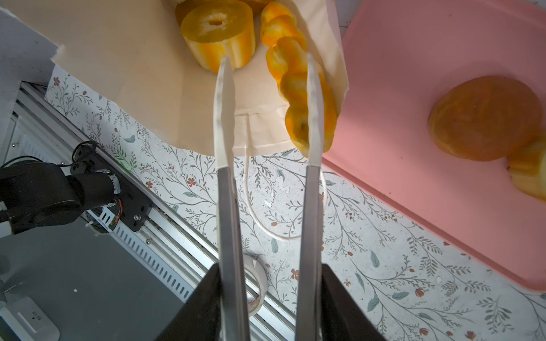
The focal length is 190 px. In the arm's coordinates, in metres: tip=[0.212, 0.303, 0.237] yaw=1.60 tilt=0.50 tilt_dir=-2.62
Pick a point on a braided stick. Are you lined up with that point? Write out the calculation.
Braided stick: pixel (295, 88)
Where the gripper would land: (304, 194)
Offset right in the picture ≈ 0.005 m (measured parallel to the ground, though from here the point appears left of the landing spot)
Offset up in the picture ≈ 0.106 m
Picture right, in the arm's axes = (cos(yaw), sin(yaw)) = (cos(1.60), sin(1.60)) = (-0.029, 1.000)
Picture up, in the arm's axes = (-sin(yaw), cos(yaw)) = (-1.000, -0.029)
Move = offset right * picture right + offset up * picture up = 0.005 * (-0.029, 1.000) + 0.106 * (-1.000, -0.029) = (-0.106, 0.002) m
Goal = tip + move = (0.212, 0.303) + (-0.106, 0.002) = (0.106, 0.305) m
Length of the move = sqrt((-0.106)^2 + 0.002^2) = 0.106 m
Lined up (within 0.02 m)? 0.106 >= 0.02, so no
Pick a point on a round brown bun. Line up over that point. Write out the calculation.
Round brown bun: pixel (484, 118)
Where the gripper would land: (304, 194)
Offset right in the picture ≈ 0.200 m
Offset up in the picture ≈ 0.093 m
Picture right, in the arm's axes = (cos(yaw), sin(yaw)) = (cos(1.60), sin(1.60)) = (-0.029, 1.000)
Picture up, in the arm's axes = (-sin(yaw), cos(yaw)) = (-1.000, -0.029)
Move = offset right * picture right + offset up * picture up = 0.200 * (-0.029, 1.000) + 0.093 * (-1.000, -0.029) = (-0.099, 0.197) m
Goal = tip + move = (0.212, 0.303) + (-0.099, 0.197) = (0.113, 0.500) m
Length of the move = sqrt((-0.099)^2 + 0.197^2) = 0.220 m
Lined up to begin with (within 0.02 m)? 0.220 >= 0.02, so no
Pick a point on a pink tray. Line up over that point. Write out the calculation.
Pink tray: pixel (414, 59)
Where the gripper would land: (304, 194)
Offset right in the picture ≈ 0.148 m
Offset up in the picture ≈ 0.178 m
Picture right, in the arm's axes = (cos(yaw), sin(yaw)) = (cos(1.60), sin(1.60)) = (-0.029, 1.000)
Picture up, in the arm's axes = (-sin(yaw), cos(yaw)) = (-1.000, -0.029)
Move = offset right * picture right + offset up * picture up = 0.148 * (-0.029, 1.000) + 0.178 * (-1.000, -0.029) = (-0.182, 0.143) m
Goal = tip + move = (0.212, 0.303) + (-0.182, 0.143) = (0.030, 0.446) m
Length of the move = sqrt((-0.182)^2 + 0.143^2) = 0.231 m
Lined up to begin with (within 0.02 m)? 0.231 >= 0.02, so no
